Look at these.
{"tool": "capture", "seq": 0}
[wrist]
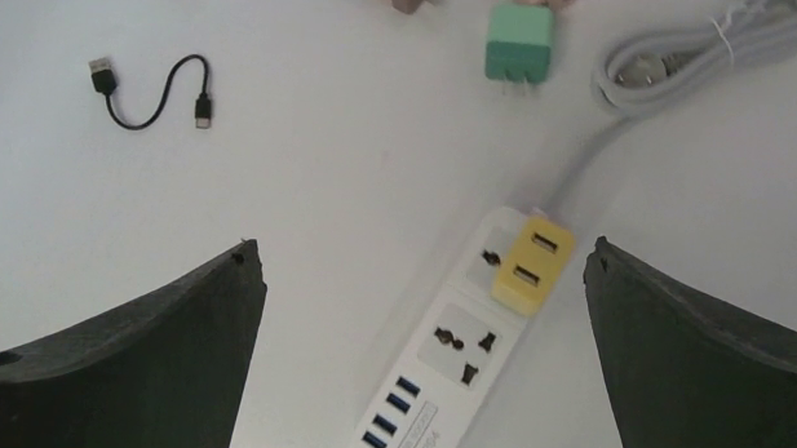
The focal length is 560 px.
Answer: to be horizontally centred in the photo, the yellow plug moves left.
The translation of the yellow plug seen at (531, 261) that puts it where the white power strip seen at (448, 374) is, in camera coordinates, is 3.8 centimetres left, 6.2 centimetres down and 2.7 centimetres forward.
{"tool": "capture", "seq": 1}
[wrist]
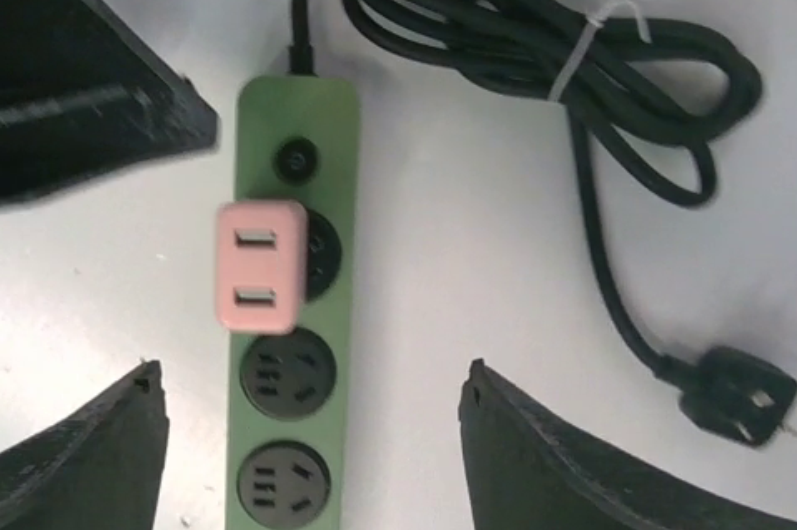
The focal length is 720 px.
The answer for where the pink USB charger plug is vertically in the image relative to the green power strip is down.
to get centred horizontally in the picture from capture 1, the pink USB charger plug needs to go right.
